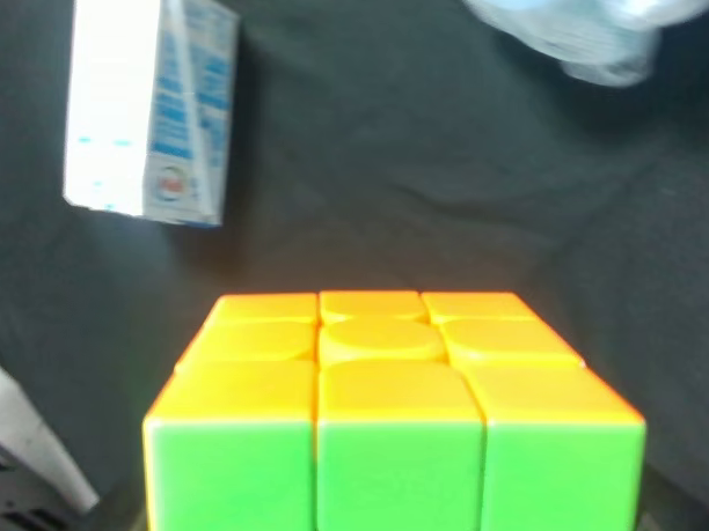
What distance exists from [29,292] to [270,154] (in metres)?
0.164

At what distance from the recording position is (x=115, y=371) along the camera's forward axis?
14.65 inches

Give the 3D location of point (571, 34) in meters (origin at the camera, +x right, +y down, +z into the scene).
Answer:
(0.074, -0.079, 0.242)

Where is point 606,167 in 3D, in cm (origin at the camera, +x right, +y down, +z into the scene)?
(10.1, -4.0, 28.6)

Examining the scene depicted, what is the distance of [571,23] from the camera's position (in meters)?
0.236

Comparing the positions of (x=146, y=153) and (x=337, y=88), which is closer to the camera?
(x=146, y=153)

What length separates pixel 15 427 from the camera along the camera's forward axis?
25.01 inches

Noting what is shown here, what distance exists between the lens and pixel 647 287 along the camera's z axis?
280mm

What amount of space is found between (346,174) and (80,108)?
4.63 inches

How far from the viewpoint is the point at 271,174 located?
340mm

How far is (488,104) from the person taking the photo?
30.3 cm

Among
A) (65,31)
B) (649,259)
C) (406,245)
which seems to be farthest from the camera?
(65,31)

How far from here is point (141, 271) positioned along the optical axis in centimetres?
36.7

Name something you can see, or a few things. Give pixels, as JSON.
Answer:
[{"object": "cube", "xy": [387, 413]}]

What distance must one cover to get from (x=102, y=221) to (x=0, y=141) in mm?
85

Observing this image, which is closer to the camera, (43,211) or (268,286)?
(268,286)

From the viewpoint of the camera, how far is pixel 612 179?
11.24 inches

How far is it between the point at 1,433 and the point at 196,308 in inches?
14.06
